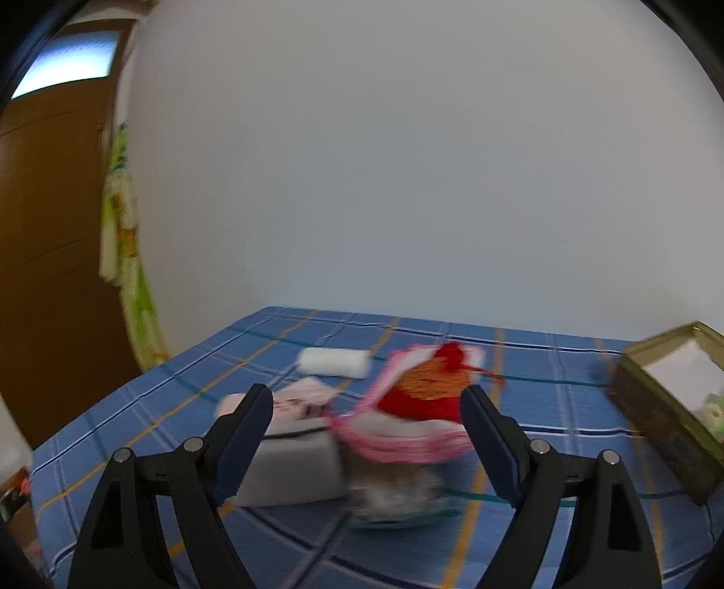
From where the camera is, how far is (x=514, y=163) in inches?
11.88

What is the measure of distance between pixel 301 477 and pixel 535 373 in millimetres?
286

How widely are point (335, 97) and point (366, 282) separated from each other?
337 mm

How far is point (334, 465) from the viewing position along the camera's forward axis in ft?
0.546

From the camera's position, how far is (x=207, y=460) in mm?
62

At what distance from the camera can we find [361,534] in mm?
143

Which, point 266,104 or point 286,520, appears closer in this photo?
point 286,520

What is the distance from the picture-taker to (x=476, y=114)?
294 millimetres

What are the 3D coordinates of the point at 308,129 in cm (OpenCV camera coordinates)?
(-10.0, -32.4, 41.1)

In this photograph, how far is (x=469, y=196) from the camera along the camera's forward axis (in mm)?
351

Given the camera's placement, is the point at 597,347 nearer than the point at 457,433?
No

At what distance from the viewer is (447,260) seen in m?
0.403

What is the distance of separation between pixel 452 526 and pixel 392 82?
20.84 inches

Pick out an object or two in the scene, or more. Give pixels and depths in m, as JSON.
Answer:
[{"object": "bench", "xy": [542, 362], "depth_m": 0.306}, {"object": "red pouch", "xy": [426, 389], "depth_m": 0.224}]

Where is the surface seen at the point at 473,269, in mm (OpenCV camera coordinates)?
(161, -63, 390)

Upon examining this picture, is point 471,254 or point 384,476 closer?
point 384,476

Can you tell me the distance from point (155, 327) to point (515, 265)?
133.7 centimetres

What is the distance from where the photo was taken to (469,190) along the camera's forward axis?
347 millimetres
